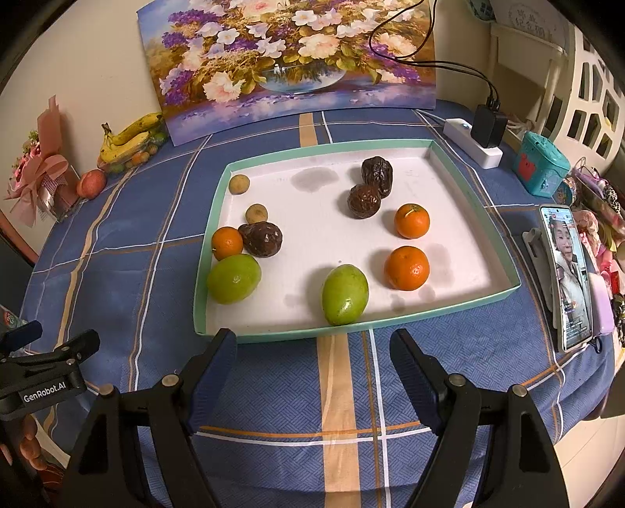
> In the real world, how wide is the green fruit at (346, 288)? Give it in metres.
I'd say 0.034 m.
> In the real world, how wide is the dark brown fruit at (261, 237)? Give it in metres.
I'd say 0.037 m.
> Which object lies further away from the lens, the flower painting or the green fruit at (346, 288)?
Probably the flower painting.
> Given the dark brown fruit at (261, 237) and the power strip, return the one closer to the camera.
It looks like the dark brown fruit is nearer.
